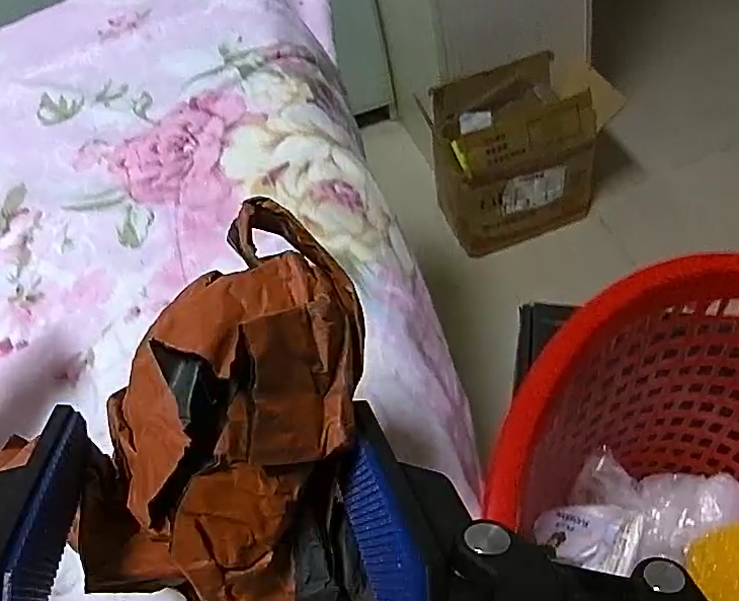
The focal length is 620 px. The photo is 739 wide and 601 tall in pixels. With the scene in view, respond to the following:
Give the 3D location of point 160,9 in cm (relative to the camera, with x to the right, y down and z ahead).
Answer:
(-14.3, -21.2, 39.9)

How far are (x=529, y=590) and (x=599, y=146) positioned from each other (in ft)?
4.322

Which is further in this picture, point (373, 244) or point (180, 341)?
point (373, 244)

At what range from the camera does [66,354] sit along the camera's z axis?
0.206m

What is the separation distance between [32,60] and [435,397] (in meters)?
0.378

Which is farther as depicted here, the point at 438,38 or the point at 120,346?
the point at 438,38

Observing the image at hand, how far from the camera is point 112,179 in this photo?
26.5 cm

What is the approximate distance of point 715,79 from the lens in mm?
1349

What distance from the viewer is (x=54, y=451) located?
0.091m

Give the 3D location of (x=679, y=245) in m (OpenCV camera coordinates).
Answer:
(0.591, -0.091, 1.065)

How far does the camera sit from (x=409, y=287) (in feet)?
0.779

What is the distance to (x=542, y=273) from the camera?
1072 millimetres

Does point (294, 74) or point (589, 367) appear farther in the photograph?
point (294, 74)

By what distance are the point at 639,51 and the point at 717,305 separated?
4.929 ft

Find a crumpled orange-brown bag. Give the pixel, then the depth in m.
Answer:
(246,414), 0.099 m

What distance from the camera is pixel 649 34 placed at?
4.911ft

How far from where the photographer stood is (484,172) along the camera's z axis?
0.976m

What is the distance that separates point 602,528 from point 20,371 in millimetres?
253

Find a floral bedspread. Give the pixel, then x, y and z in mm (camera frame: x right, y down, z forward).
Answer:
(35, 169), at (-170, -68, 284)
